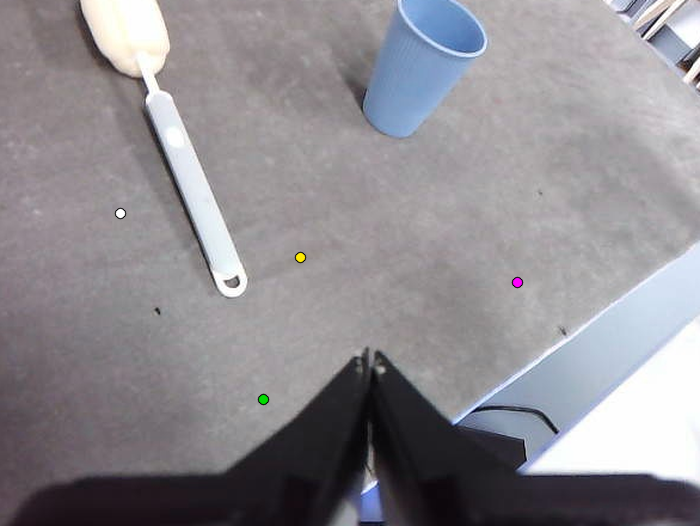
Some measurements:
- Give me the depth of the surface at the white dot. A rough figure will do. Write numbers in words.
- thirty-six centimetres
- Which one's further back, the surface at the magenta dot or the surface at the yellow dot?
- the surface at the magenta dot
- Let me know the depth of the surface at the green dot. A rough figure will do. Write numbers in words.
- thirty-two centimetres
